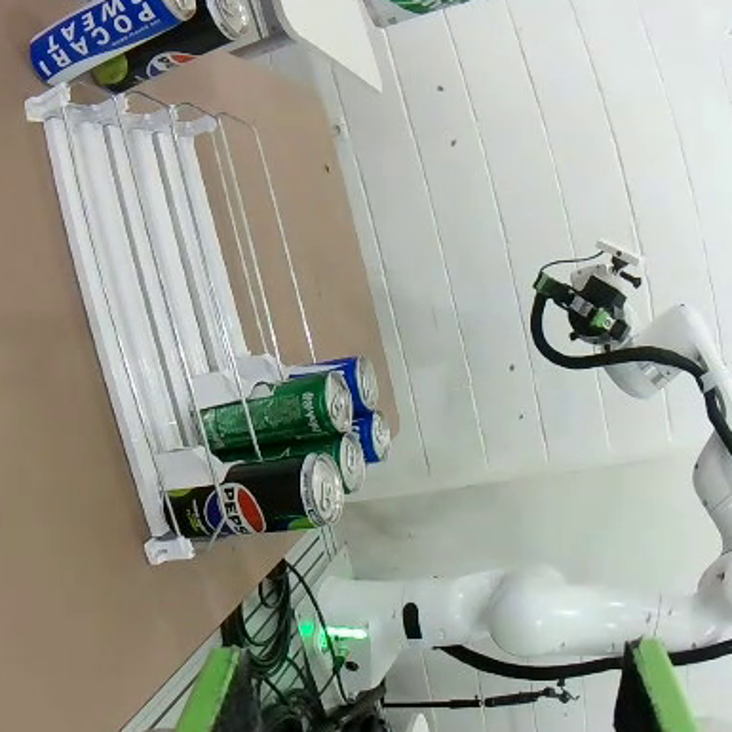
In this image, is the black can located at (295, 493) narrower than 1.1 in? no
